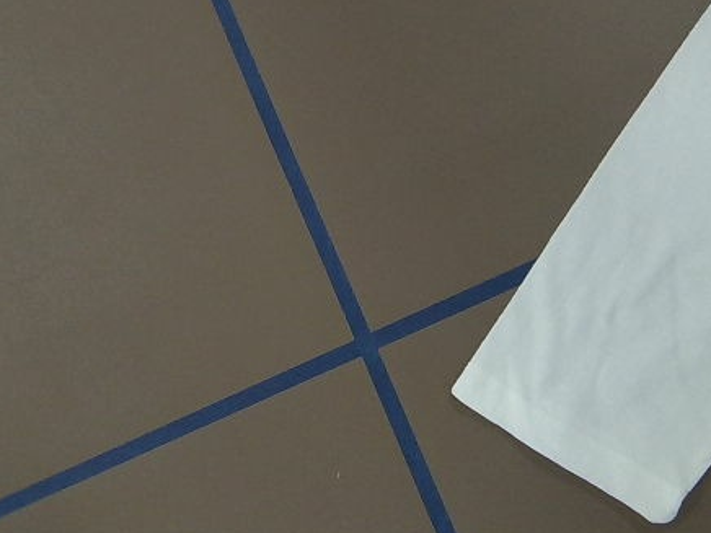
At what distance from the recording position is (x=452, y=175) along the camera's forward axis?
0.432m

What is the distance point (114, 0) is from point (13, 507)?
1.046 ft

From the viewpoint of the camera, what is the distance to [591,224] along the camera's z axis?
414 millimetres

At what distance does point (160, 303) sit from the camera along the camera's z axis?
455mm

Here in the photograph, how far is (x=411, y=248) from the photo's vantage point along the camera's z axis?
43.1 centimetres

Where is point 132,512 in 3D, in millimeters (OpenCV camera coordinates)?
(-128, 142, 442)

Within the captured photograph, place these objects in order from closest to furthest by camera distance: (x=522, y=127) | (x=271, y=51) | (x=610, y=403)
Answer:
(x=610, y=403), (x=522, y=127), (x=271, y=51)

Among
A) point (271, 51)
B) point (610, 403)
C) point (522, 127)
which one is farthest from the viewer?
point (271, 51)

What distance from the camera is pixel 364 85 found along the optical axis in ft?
1.476

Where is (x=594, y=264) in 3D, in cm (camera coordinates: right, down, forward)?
(13.1, -0.1, 41.1)

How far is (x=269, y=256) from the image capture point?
44.7 cm

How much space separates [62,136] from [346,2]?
19.6 centimetres

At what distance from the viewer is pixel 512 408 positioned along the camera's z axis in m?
0.408

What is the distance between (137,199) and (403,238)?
166mm

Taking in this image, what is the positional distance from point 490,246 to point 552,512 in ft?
0.479

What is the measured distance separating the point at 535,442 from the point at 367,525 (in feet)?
0.335

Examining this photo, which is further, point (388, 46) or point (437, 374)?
point (388, 46)

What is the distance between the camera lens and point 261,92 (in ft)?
1.515

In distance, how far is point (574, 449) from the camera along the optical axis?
1.311 feet

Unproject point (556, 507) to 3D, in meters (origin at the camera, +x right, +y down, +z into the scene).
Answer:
(0.106, 0.127, 0.399)

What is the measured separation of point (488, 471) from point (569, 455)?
44mm

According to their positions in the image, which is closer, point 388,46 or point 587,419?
point 587,419

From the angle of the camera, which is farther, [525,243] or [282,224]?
[282,224]
